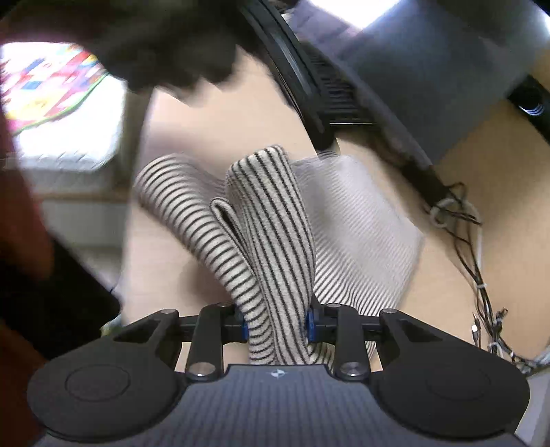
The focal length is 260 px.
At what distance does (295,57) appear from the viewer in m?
0.150

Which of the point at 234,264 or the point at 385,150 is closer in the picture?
the point at 234,264

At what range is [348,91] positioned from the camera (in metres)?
0.442

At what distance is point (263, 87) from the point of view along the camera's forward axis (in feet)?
1.292

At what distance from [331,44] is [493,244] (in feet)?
1.836

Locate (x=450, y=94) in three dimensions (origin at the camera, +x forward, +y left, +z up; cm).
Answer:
(26.8, -24.6, 20.3)

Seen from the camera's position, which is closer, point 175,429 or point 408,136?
point 175,429

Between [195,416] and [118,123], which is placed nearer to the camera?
[195,416]

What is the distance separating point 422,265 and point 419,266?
1.3 centimetres

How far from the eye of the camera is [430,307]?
0.284 meters

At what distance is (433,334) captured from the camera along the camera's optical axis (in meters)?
0.068

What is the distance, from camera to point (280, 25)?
139 mm

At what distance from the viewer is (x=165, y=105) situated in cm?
26.6

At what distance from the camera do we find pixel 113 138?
53.4 cm

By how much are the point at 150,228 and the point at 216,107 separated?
200 millimetres

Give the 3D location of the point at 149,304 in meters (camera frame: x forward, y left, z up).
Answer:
(0.164, 0.094, -0.050)

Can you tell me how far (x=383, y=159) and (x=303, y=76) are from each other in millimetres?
339

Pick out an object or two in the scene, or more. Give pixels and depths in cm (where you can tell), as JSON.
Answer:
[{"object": "cloth", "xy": [271, 261]}, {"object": "desk", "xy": [219, 124], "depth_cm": 28.6}]
